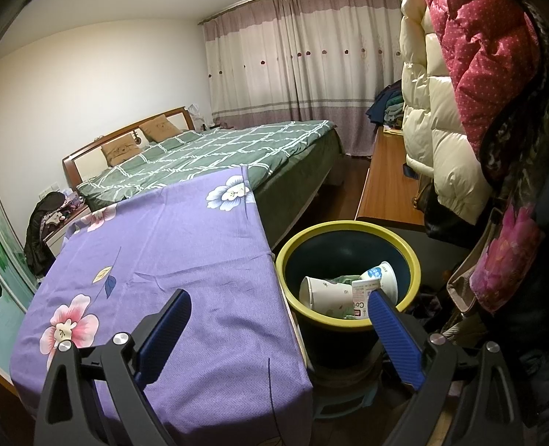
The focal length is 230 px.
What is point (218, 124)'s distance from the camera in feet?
11.485

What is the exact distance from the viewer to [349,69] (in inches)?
89.77

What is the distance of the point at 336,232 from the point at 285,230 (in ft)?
2.712

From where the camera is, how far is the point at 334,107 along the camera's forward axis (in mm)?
2623

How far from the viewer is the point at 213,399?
15.2cm

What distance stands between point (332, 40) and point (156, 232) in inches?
121.41

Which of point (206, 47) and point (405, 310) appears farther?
point (206, 47)

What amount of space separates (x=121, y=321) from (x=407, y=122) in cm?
61.1

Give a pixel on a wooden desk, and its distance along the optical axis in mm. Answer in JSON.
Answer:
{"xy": [388, 188], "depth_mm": 793}

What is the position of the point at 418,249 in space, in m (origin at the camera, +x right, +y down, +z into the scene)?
(0.455, 0.082, 0.605)

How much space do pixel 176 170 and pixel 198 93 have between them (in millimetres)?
2414

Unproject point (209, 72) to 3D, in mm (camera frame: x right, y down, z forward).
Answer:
(-1091, -2530, 3065)

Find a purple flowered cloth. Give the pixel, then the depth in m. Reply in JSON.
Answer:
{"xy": [177, 254], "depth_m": 0.348}

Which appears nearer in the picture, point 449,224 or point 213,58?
point 449,224

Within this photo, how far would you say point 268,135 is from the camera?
1867mm

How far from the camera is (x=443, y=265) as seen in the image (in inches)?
22.69

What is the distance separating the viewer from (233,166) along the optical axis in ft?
4.096

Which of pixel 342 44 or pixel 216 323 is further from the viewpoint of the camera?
pixel 342 44

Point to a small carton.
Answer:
[365, 296]

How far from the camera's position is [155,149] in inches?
87.81
